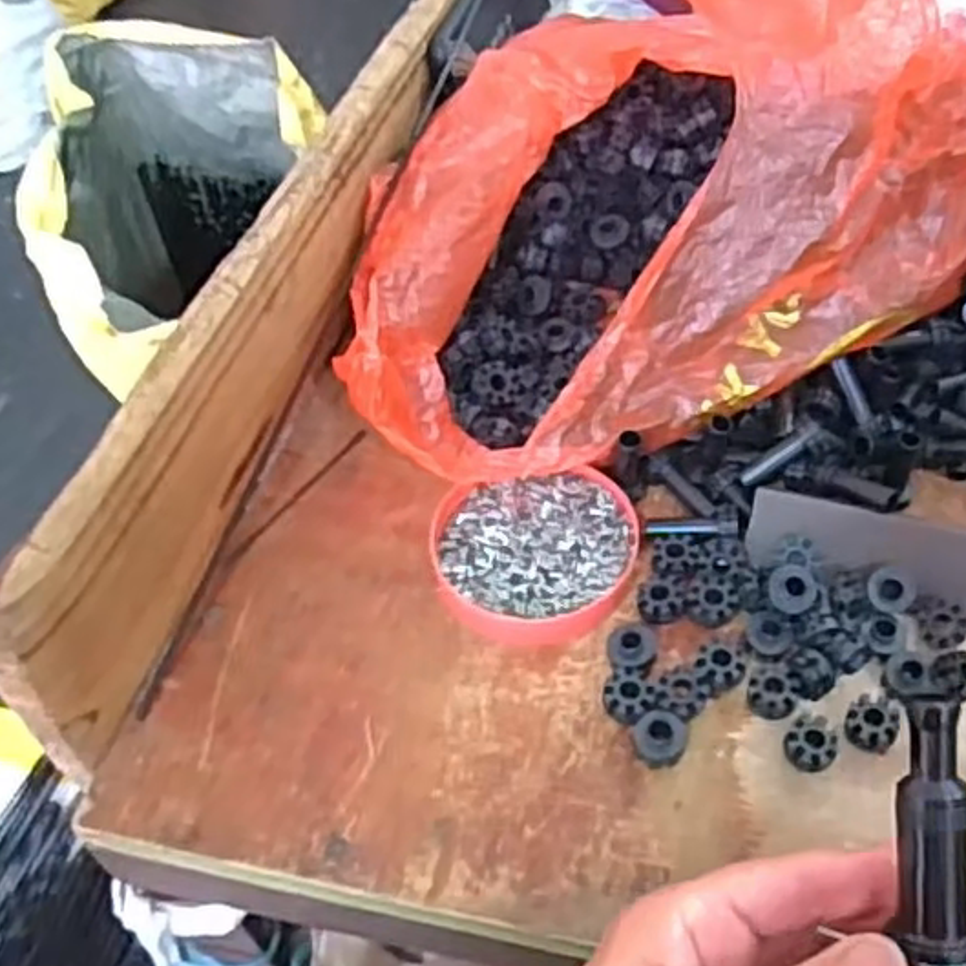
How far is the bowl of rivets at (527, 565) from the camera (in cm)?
43.4
